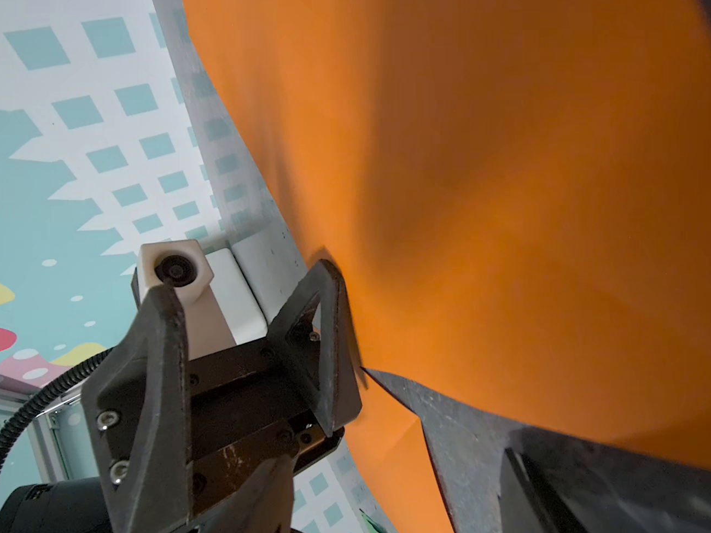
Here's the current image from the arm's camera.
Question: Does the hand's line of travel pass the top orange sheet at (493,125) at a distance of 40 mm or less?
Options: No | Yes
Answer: No

